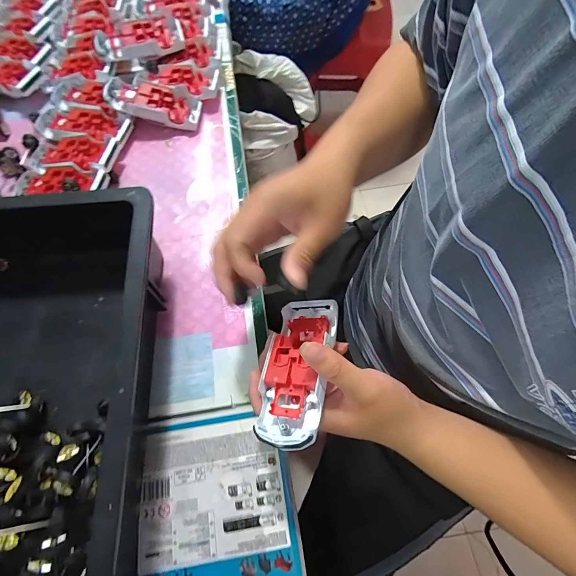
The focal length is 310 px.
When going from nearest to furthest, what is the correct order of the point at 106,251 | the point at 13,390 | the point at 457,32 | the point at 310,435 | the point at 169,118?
the point at 310,435 → the point at 457,32 → the point at 13,390 → the point at 106,251 → the point at 169,118

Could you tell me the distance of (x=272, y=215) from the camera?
237 millimetres

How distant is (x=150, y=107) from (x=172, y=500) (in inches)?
19.10

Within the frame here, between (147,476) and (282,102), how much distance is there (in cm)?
98.2

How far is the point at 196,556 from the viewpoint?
0.888 feet

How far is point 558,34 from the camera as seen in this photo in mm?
168

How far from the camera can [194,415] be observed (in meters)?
0.32

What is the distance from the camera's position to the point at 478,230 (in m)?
0.23

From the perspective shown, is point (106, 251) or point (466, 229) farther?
point (106, 251)

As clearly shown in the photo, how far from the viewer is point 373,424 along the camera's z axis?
0.24 metres

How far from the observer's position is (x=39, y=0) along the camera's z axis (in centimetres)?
54.6

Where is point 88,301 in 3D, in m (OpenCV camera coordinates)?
(-0.232, 0.016, 0.355)

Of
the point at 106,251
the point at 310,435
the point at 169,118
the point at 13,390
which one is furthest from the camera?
the point at 169,118

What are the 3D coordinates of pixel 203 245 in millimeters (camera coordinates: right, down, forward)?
(-108, -54, 391)

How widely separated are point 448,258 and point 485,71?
0.420ft

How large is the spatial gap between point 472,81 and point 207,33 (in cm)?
48.3

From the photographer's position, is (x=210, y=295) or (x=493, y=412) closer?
(x=493, y=412)

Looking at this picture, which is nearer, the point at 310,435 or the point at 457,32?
the point at 310,435

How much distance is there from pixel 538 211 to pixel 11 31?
0.78 m

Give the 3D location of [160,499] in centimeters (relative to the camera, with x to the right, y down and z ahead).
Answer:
(-11.9, 19.7, 28.6)

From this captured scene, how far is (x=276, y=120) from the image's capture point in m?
0.91

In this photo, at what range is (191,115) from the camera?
46.9 cm

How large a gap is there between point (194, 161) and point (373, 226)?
29.6 cm
